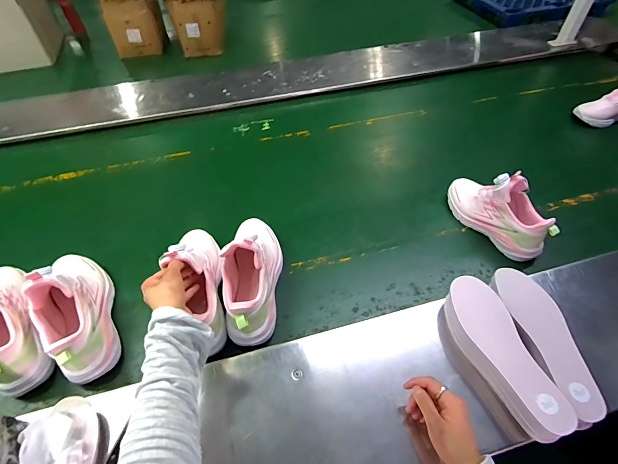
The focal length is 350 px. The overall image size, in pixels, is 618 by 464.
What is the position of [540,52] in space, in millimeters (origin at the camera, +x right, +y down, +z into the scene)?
(824, -637, 1237)

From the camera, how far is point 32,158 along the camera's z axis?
0.954m

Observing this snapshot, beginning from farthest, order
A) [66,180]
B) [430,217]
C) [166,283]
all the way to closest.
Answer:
[66,180]
[430,217]
[166,283]

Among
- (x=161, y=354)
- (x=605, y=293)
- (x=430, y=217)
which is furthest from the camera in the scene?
(x=430, y=217)

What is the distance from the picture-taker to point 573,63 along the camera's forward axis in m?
1.244

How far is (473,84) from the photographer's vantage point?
1231 mm

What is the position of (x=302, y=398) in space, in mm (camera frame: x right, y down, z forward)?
(-9, 251, 524)

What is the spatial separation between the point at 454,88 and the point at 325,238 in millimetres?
815

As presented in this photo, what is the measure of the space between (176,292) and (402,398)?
1.218 feet

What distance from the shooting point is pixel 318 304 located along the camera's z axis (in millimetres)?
662

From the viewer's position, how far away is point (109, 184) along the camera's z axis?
90.9cm

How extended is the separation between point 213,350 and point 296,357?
0.146 metres

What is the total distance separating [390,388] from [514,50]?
1.331 m

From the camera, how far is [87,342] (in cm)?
54.8

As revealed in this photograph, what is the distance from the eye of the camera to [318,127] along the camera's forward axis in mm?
1029

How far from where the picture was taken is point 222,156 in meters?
0.964

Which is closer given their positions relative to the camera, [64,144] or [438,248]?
[438,248]

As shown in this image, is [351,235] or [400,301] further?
[351,235]

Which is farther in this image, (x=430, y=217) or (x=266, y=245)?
(x=430, y=217)

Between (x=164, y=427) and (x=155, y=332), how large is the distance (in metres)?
0.117

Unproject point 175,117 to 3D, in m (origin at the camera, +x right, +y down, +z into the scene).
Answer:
(-0.403, -0.347, 1.049)

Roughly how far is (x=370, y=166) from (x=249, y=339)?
552mm

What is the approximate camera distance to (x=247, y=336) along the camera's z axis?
57.9 centimetres
